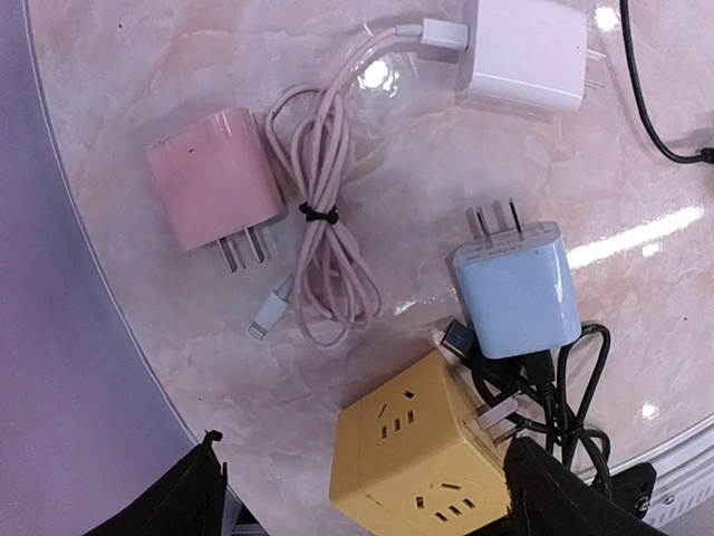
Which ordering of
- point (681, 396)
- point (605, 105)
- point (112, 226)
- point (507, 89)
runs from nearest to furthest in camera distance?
point (507, 89) < point (605, 105) < point (112, 226) < point (681, 396)

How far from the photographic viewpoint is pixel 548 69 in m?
0.111

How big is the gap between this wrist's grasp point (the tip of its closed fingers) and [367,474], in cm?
4.4

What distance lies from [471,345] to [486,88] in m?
0.104

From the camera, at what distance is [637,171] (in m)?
0.145

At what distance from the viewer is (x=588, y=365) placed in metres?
0.176

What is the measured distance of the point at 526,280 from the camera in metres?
0.130

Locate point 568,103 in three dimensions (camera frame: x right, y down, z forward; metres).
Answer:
(0.073, -0.058, 0.116)

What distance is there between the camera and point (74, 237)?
186 millimetres

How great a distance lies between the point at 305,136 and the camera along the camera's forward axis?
146 mm

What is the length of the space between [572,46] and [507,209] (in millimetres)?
71

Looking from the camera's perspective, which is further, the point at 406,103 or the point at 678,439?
the point at 678,439

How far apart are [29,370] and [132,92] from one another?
14.1 cm

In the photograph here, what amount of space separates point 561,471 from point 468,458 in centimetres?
5.5

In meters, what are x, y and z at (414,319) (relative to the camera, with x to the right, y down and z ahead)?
(0.025, 0.022, 0.170)

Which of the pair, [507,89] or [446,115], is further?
[446,115]

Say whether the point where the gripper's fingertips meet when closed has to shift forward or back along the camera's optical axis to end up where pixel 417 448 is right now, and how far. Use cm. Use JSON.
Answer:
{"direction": "forward", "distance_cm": 3.2}

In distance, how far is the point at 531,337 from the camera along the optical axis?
5.38 inches

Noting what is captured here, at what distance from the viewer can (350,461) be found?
144mm

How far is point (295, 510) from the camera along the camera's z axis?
21.5 cm

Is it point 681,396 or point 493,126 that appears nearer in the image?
point 493,126

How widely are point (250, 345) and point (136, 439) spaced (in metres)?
0.113

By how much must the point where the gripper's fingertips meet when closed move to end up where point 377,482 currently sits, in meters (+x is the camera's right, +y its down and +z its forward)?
(0.006, 0.026, 0.033)

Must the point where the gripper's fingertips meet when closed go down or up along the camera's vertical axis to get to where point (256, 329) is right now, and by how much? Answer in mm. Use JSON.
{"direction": "up", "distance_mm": 27}

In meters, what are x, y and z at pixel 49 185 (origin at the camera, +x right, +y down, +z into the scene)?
(-0.177, -0.047, 0.174)

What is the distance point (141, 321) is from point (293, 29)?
152 mm

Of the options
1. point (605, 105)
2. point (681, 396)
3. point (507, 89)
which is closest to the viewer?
point (507, 89)
